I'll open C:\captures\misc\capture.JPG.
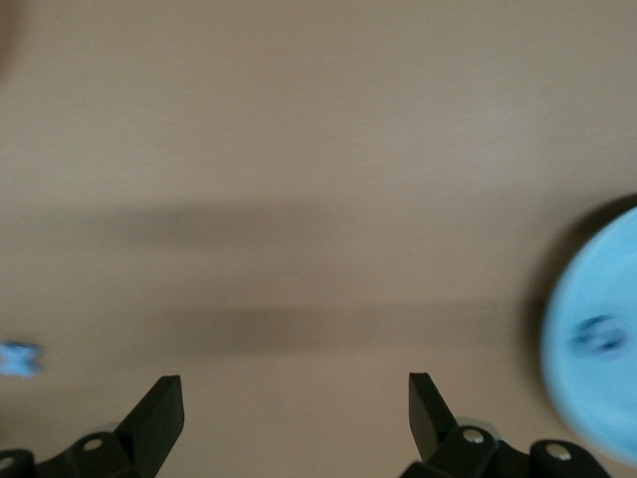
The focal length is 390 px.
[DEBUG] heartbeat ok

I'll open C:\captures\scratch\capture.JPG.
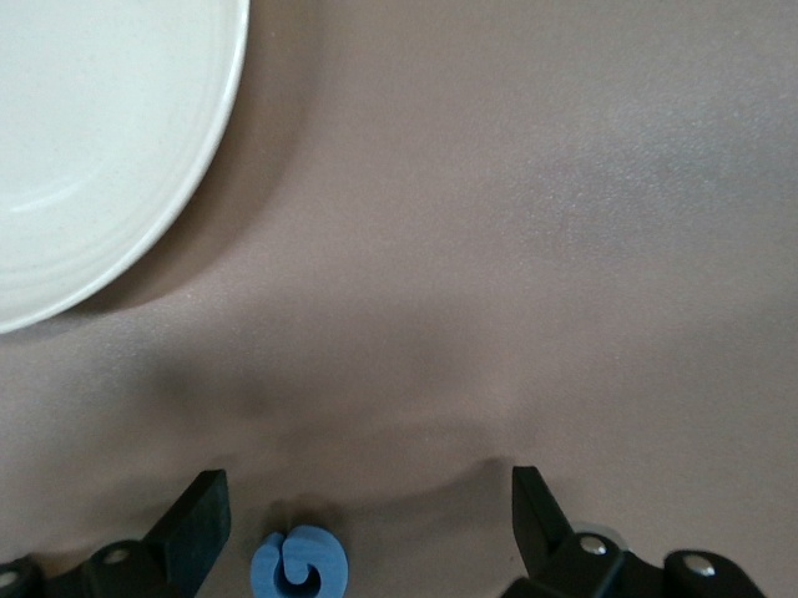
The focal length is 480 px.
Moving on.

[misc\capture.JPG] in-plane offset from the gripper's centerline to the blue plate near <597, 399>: right: 21 centimeters, down: 7 centimeters
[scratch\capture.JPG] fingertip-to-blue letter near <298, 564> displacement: left: 2 centimeters, down: 3 centimeters, back: 1 centimeter
